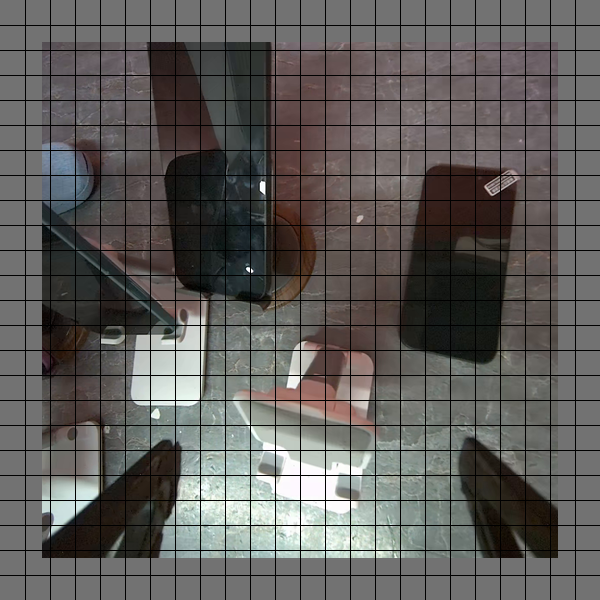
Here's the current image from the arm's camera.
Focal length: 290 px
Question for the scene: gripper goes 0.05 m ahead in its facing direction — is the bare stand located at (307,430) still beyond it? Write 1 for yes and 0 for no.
0
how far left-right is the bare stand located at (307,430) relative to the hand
Left: 0.001 m.
